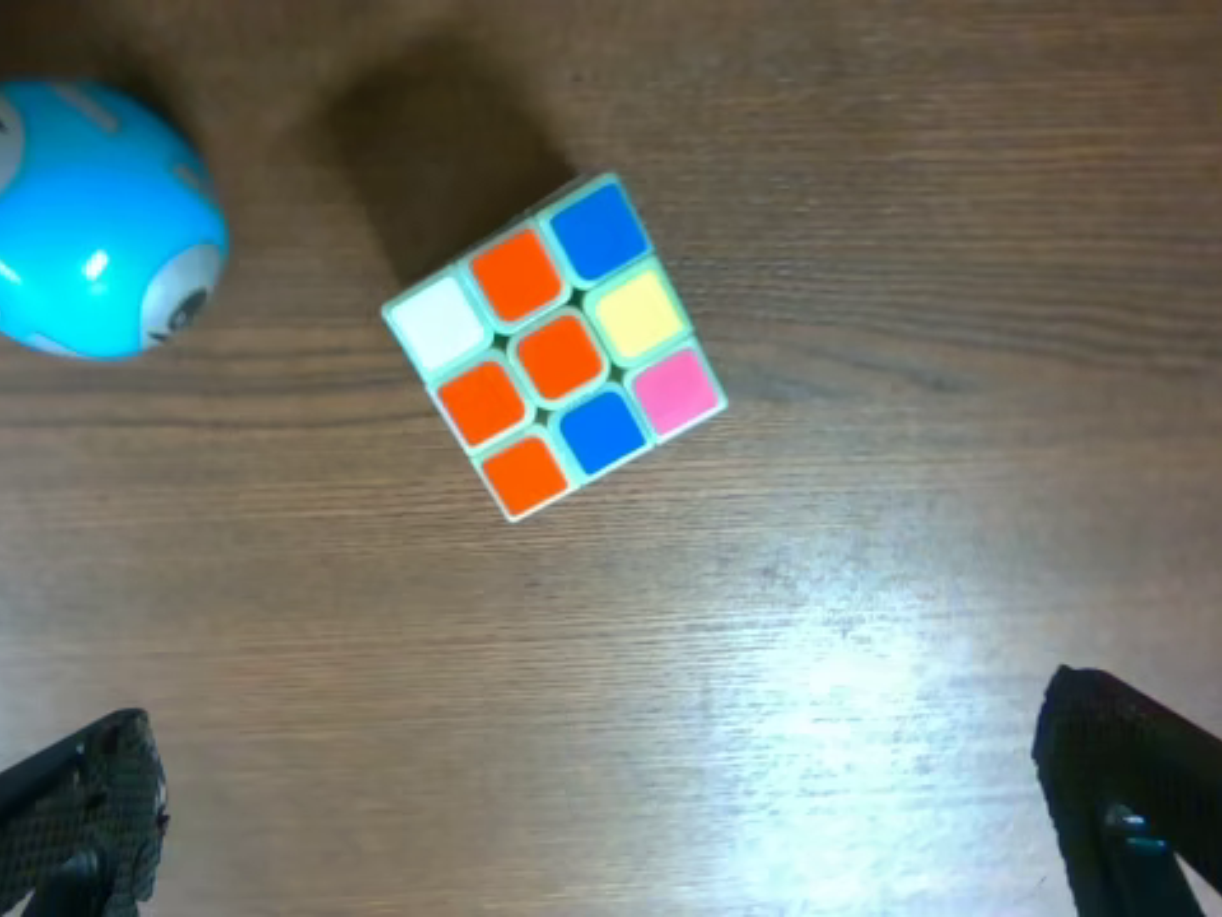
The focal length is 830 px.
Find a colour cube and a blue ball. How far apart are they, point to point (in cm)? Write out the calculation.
Colour cube: at (546, 334), depth ≈ 17.5 cm
Blue ball: at (70, 217), depth ≈ 16.2 cm
Gap in the image plane ≈ 9.7 cm
Depth gap = 17.5 - 16.2 = 1.3 cm
Straight-line distance = sqrt(gap in the image plane^2 + depth gap^2) = sqrt(9.7^2 + 1.3^2) = 9.8 cm
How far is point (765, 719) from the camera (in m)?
0.274
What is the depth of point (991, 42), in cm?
21.6
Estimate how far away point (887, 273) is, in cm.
23.3
